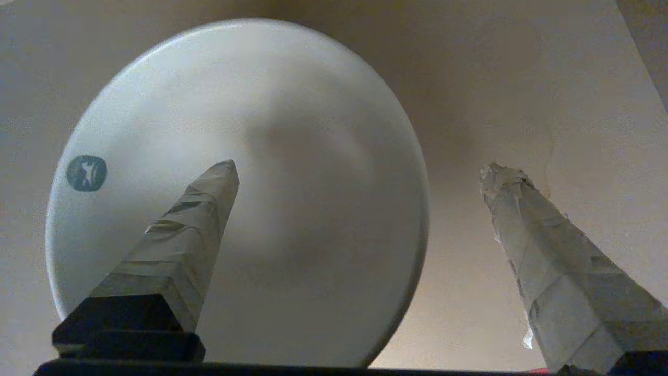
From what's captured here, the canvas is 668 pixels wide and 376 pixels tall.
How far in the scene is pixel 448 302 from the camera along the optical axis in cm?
16.0
